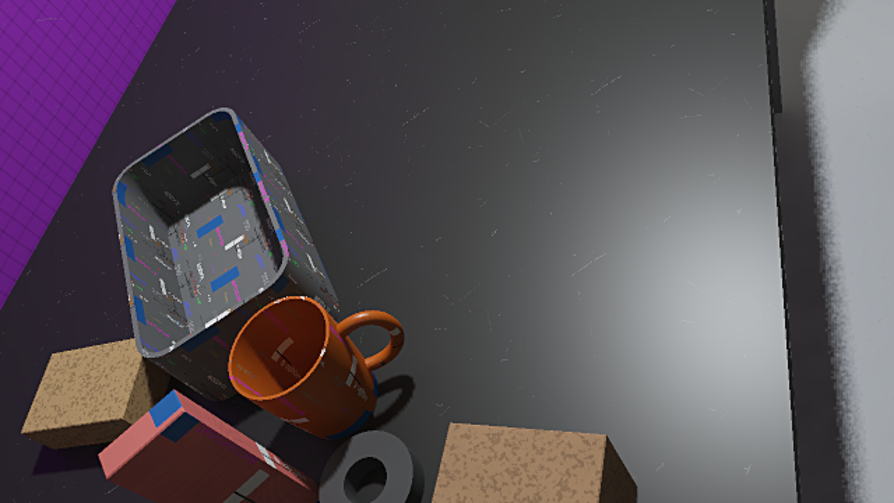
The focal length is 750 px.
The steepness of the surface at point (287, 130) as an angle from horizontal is 0°.
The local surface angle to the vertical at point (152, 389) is 0°.
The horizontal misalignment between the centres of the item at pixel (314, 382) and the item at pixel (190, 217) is 19.2 cm.
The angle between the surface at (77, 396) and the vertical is 90°.
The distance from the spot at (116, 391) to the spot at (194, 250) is 16.7 cm.
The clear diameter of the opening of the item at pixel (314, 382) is 7.3 cm.
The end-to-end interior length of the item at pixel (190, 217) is 24.4 cm.
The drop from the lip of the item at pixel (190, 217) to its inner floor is 7.4 cm.
